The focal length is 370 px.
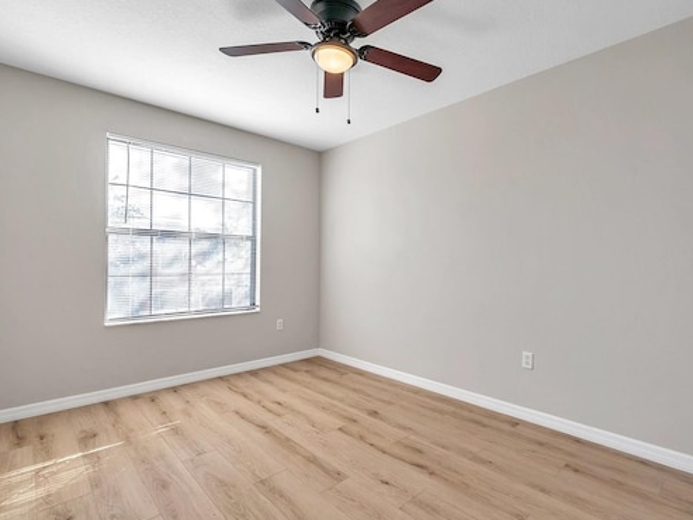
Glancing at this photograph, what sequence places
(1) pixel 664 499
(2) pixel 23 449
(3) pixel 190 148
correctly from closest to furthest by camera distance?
1. (1) pixel 664 499
2. (2) pixel 23 449
3. (3) pixel 190 148

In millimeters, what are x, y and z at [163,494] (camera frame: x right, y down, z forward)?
(-900, 1171, 1912)

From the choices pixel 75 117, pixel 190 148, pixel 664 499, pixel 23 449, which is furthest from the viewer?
pixel 190 148

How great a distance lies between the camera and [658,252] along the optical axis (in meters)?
2.03

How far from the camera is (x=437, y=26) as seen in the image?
2.16 metres

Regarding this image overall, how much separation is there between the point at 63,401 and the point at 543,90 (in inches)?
169

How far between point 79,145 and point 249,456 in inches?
108

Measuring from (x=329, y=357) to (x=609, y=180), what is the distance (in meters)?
3.36

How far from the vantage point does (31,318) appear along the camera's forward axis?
2947 mm

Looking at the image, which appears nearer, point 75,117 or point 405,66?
point 405,66

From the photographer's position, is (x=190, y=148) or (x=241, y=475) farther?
(x=190, y=148)

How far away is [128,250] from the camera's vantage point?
343cm

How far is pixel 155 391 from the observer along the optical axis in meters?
3.42

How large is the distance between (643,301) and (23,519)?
3.38 metres

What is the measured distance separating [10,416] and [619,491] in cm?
394

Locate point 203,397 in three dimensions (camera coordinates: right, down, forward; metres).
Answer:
(-1.20, 1.17, 3.26)

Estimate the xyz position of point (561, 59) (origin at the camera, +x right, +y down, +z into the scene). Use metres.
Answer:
(1.46, -1.35, 2.40)

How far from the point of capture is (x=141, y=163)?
350 centimetres

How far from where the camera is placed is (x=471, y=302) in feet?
9.84

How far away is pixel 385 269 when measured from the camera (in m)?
3.81

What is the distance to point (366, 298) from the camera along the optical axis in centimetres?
403

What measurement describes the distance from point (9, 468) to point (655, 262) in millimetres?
3882
